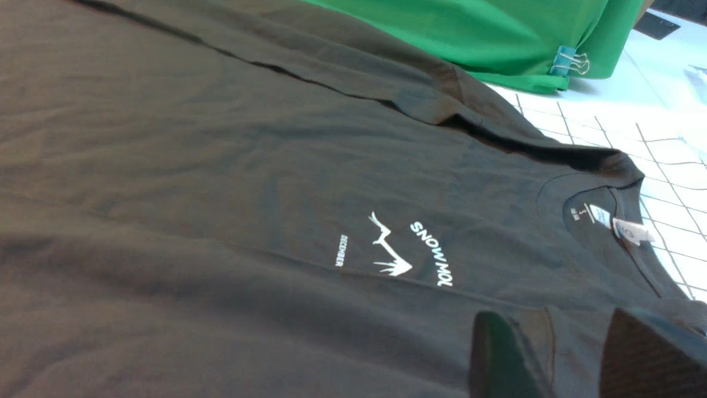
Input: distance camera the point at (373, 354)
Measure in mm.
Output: 289 mm
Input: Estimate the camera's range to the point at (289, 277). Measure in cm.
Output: 31.8 cm
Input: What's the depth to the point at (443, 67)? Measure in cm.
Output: 58.0 cm
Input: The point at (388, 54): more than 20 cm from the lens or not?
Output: Yes
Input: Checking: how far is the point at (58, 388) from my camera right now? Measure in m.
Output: 0.237 m
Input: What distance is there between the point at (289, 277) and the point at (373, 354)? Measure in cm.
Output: 6.7 cm
